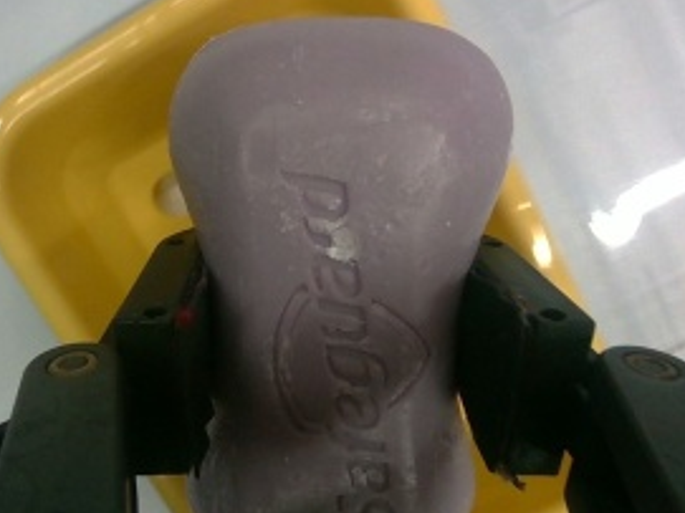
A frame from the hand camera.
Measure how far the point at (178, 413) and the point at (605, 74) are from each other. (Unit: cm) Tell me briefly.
The distance from the point at (178, 413) to the point at (605, 74) is 16.0 cm.
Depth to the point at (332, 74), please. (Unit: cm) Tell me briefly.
From the lens, the point at (332, 74) is about 7.8 cm away.
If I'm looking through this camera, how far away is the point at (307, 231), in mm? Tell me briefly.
The point at (307, 231) lies at roughly 77 mm from the camera.
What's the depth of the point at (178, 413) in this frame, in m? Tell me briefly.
Relative to the camera, the point at (178, 413) sits at a depth of 0.072 m.
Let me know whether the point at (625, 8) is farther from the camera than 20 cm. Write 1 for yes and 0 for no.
0
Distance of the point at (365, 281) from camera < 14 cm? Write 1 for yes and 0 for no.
1
